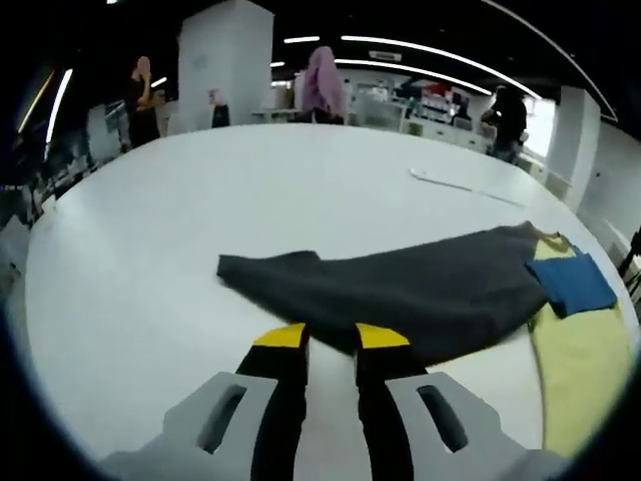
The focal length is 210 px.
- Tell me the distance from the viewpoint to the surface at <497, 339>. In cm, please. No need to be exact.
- 11 cm
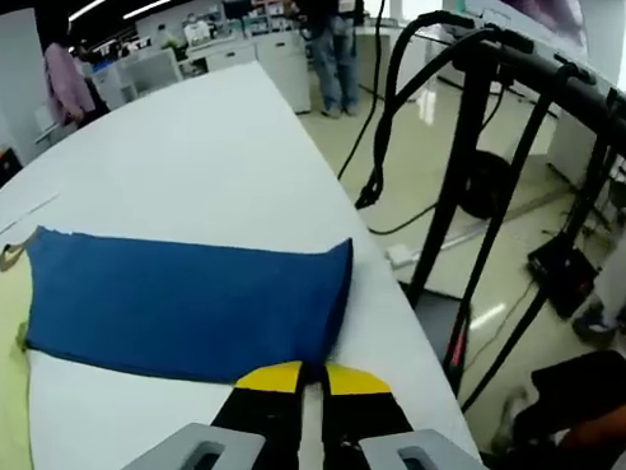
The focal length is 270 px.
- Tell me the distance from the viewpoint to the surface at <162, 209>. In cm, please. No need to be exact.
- 25 cm
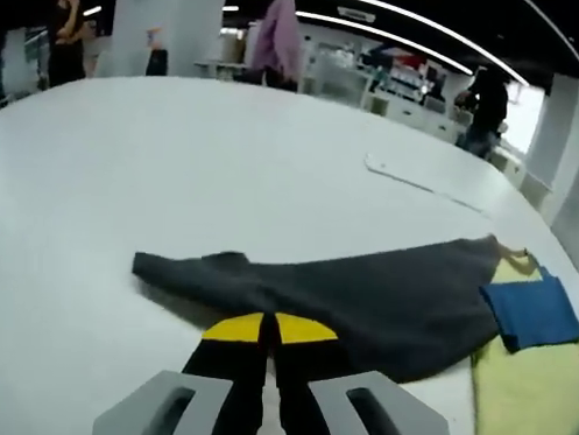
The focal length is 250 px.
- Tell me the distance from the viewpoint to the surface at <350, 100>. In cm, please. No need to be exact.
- 200 cm
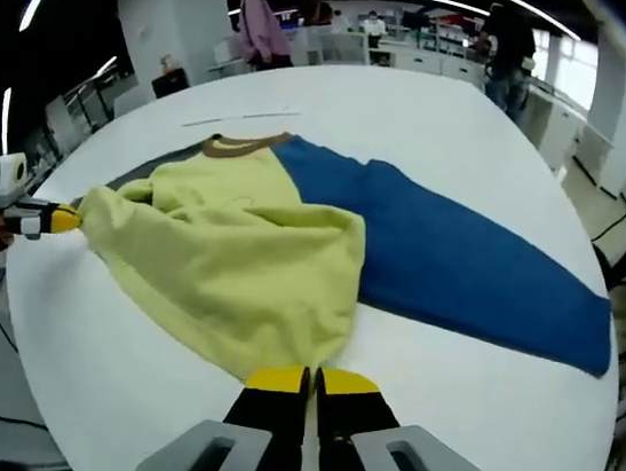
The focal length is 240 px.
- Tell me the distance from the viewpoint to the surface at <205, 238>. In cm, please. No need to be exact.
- 15 cm
